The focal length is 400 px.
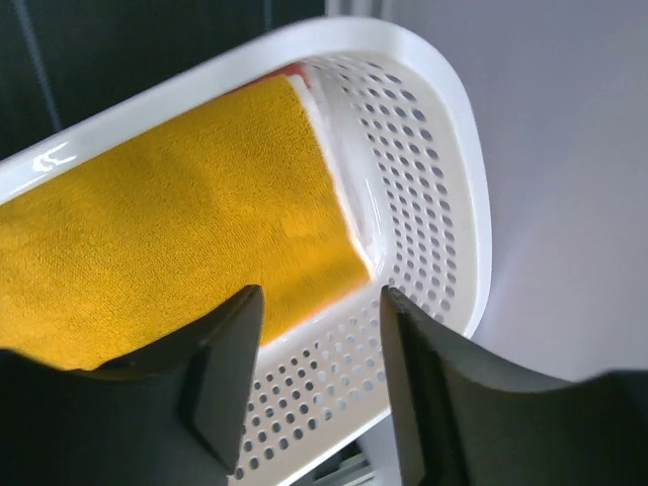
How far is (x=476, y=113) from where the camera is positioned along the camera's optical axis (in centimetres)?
23.4

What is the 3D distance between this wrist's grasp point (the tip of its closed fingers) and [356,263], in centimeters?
8.9

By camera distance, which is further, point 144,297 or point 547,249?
point 547,249

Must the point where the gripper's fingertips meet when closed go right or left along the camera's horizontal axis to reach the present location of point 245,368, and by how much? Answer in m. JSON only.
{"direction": "left", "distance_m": 0.020}

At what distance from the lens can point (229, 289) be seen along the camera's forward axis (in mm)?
211

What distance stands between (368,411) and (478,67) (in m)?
0.227

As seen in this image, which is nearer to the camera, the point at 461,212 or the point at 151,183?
the point at 151,183

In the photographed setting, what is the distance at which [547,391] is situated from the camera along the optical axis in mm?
41

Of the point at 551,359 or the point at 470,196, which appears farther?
the point at 551,359

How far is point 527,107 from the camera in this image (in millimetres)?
204

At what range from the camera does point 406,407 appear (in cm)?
9.4

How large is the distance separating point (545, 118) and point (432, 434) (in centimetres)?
18.2

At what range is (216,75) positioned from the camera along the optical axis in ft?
0.404

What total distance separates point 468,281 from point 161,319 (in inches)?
7.20

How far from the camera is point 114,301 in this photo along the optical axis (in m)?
0.189

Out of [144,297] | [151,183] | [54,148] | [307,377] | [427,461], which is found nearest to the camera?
[427,461]

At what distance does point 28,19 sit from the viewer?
164 millimetres

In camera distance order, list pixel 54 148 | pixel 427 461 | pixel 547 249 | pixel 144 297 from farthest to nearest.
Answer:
pixel 547 249
pixel 144 297
pixel 54 148
pixel 427 461

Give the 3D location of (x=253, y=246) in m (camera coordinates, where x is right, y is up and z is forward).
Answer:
(-0.037, -0.002, 0.205)

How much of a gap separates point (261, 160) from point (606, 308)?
182 millimetres

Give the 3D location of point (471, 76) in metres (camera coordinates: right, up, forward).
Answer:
(0.085, 0.097, 0.229)

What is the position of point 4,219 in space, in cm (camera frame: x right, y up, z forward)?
(-12.4, 0.9, 15.2)

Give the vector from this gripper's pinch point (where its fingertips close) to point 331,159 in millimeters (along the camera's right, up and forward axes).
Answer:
(6, 59, 46)

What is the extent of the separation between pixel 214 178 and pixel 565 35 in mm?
172

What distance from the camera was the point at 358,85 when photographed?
19.9 cm

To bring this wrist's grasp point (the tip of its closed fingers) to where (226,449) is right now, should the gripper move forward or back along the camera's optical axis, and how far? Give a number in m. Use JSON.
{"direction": "back", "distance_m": 0.056}

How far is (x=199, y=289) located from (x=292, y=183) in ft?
0.237
